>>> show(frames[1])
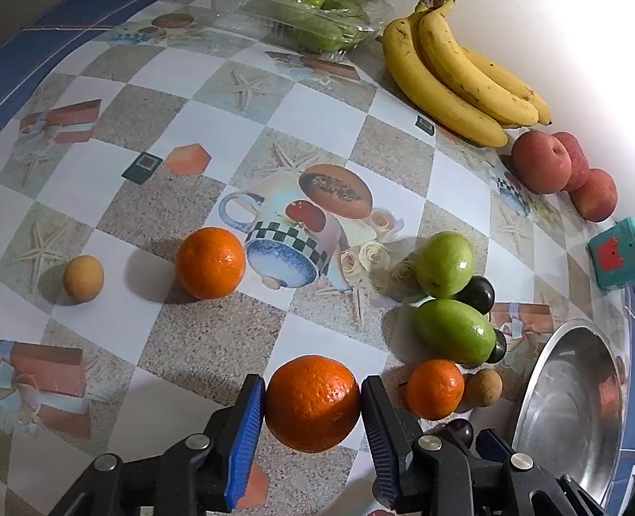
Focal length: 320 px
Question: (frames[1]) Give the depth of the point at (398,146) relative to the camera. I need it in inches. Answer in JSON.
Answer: {"result_in": 9.8}

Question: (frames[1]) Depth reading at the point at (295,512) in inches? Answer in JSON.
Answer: {"result_in": 5.2}

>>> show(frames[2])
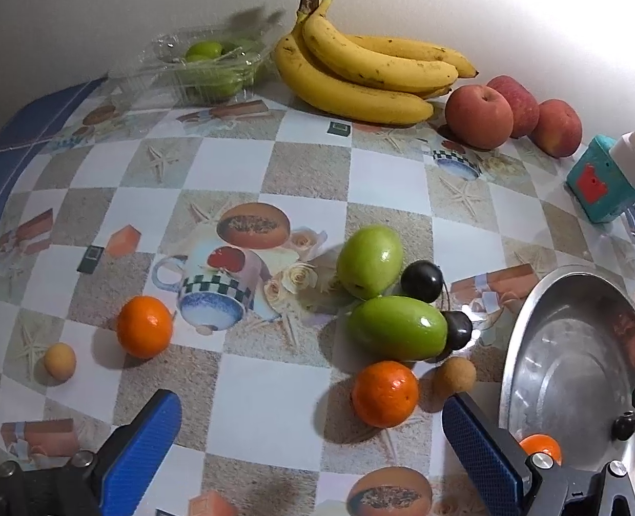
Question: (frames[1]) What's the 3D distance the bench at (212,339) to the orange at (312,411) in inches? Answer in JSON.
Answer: {"result_in": 3.2}

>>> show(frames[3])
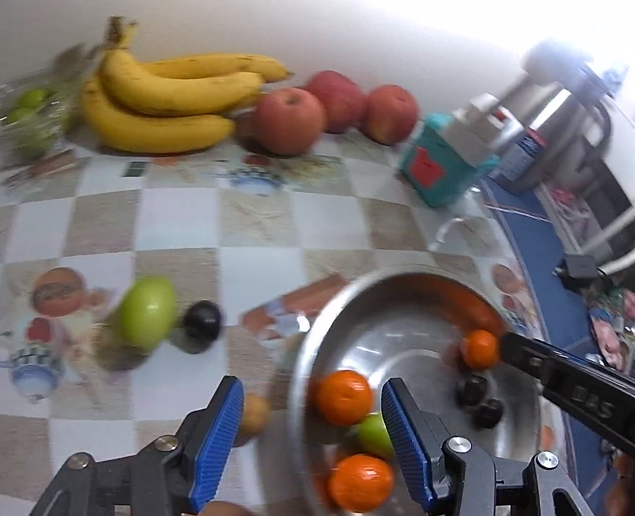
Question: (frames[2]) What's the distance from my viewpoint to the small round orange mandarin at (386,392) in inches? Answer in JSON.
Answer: {"result_in": 5.7}

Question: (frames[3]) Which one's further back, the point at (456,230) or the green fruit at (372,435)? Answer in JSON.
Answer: {"result": "point at (456,230)"}

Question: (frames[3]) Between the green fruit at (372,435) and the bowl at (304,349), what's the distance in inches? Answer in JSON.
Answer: {"result_in": 2.7}

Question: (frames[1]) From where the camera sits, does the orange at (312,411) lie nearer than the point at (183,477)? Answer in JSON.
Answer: {"result": false}

